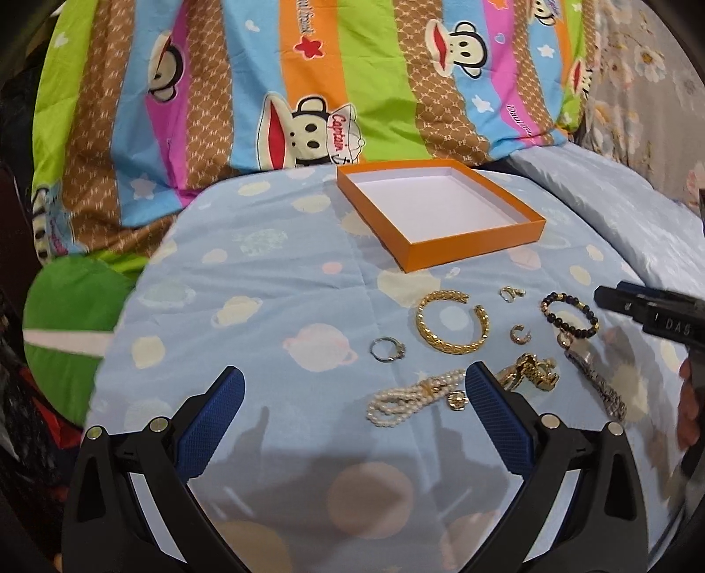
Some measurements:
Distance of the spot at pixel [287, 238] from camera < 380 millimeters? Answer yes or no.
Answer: Yes.
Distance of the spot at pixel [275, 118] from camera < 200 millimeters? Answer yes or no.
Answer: No.
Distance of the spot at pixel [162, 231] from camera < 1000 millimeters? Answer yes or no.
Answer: Yes.
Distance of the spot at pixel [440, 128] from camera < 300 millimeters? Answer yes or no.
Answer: No.
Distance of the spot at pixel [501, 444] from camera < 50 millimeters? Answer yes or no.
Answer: No.
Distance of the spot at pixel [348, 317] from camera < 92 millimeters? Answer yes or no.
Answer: No.
